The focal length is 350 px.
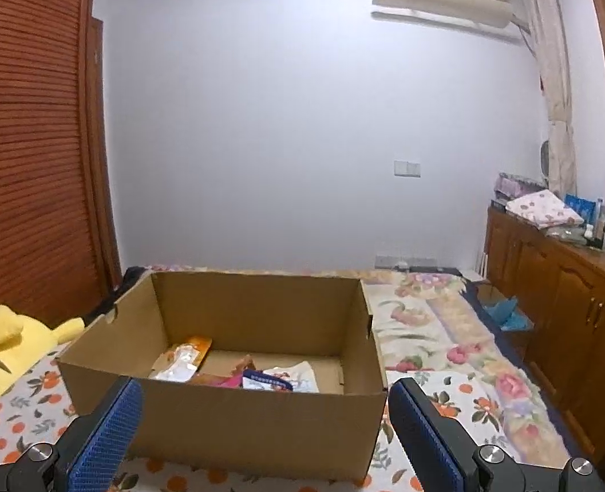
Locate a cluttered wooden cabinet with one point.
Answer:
[584,298]

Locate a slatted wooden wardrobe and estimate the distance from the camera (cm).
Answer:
[6,145], 72.8 cm

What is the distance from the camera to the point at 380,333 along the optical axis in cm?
109.4

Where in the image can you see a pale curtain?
(554,75)

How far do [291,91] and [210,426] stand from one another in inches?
80.62

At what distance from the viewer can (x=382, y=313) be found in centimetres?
123.0

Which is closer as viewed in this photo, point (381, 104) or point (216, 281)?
point (216, 281)

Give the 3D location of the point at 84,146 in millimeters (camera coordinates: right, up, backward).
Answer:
(-814, 405, -1122)

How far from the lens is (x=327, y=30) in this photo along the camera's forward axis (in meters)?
1.871

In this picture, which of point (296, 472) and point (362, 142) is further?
point (362, 142)

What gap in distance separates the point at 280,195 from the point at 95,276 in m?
1.260

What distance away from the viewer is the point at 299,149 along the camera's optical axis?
2.108 metres

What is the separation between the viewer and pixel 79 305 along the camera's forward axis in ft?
3.647

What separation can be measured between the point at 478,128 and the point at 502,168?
312 millimetres

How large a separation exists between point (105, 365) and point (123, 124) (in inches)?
86.89

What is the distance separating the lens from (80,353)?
303 mm

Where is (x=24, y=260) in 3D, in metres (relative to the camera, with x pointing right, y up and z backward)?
(-0.842, -0.021, -0.832)

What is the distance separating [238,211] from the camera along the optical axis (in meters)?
2.234

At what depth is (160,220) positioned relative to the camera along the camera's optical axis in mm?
2267

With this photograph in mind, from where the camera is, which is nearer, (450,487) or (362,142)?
(450,487)
